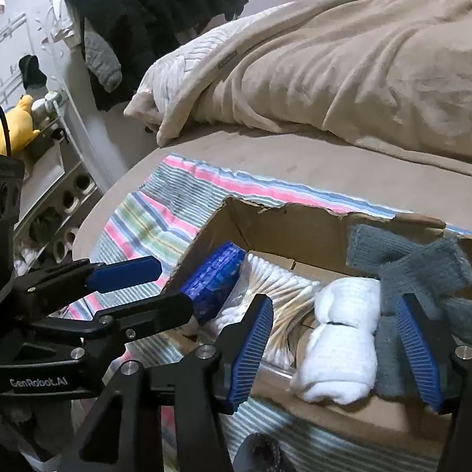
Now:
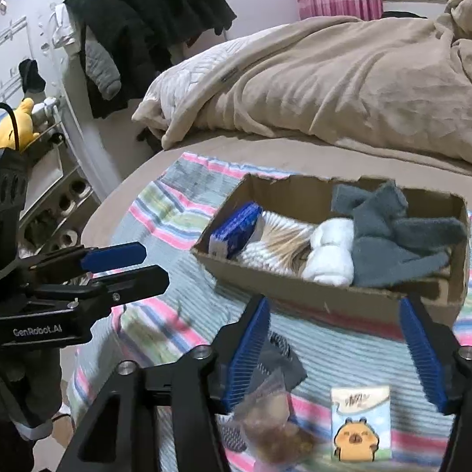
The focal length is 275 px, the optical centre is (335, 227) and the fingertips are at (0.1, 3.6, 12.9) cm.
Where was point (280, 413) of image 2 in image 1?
out of view
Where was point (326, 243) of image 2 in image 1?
[337, 322]
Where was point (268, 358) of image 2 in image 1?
out of view
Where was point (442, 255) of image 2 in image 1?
out of view
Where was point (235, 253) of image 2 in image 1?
[207, 320]
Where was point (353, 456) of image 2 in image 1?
out of view
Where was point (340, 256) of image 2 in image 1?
[357, 348]
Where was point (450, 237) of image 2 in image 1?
out of view
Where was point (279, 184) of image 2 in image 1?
[270, 213]
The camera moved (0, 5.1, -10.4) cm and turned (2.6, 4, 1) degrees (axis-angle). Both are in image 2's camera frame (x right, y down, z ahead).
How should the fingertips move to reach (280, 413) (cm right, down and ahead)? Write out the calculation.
In image 1: out of view, so can't triangulate
Depth by eye ≈ 17.6 cm
Right of the camera ≈ -4.2 cm
Down from the camera ≈ 14.5 cm
Offset = (right, down, depth) − fingertips = (-4.2, 14.5, 17.6) − (0.1, 3.6, 12.9) = (-4.3, 10.9, 4.7) cm
If I closed now, would that point be between the fingertips? no
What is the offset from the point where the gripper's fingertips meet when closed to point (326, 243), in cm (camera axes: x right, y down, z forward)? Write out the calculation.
In image 1: (337, 322)
Lens distortion: small
Corrected for the turn = (337, 322) rotated by (-2.6, -4, -1) degrees = (319, 337)
Parallax in y = 337 − 243 = 94 px
Pixels from centre = 337 − 227 = 110 px
Depth = (focal length × move down − pixels from centre × move ahead) ÷ parallax = (275 × 5.1 − 110 × (-10.4)) ÷ 94 = (1402.5 − (-1144)) ÷ 94 = 2546.5 ÷ 94 = 27.1 cm
Right of the camera = (x − centre x) × depth ÷ focal length = (326 − 335) × 27.1 ÷ 275 = -0.9 cm
Down from the camera = (y − centre y) × depth ÷ focal length = (243 − 227) × 27.1 ÷ 275 = 1.6 cm
Offset = (right, down, depth) − fingertips = (-0.9, 1.6, 27.1) − (0.1, 3.6, 12.9) = (-1.0, -2.0, 14.2) cm
If I closed now, would that point be between the fingertips? no
